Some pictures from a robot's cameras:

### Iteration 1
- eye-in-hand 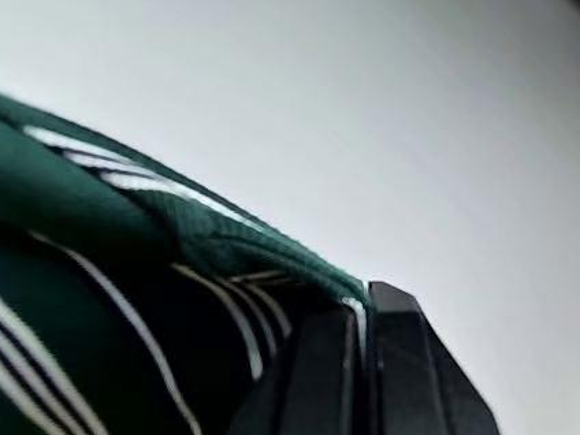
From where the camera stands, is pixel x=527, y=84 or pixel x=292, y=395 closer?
pixel x=292, y=395
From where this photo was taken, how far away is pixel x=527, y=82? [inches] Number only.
37.8
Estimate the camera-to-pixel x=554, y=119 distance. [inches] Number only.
37.9

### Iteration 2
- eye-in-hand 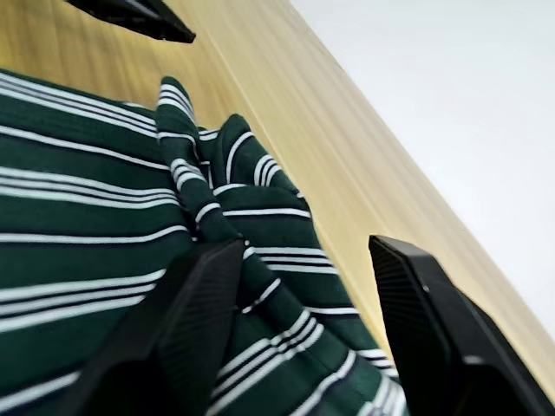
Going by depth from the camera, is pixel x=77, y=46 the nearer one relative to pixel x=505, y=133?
yes
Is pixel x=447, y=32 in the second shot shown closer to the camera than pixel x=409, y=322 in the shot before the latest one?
no
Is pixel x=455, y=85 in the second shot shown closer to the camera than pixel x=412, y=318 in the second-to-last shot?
no
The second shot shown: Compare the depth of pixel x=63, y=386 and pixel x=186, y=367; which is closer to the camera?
pixel x=186, y=367
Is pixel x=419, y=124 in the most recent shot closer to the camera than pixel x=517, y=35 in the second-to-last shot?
yes
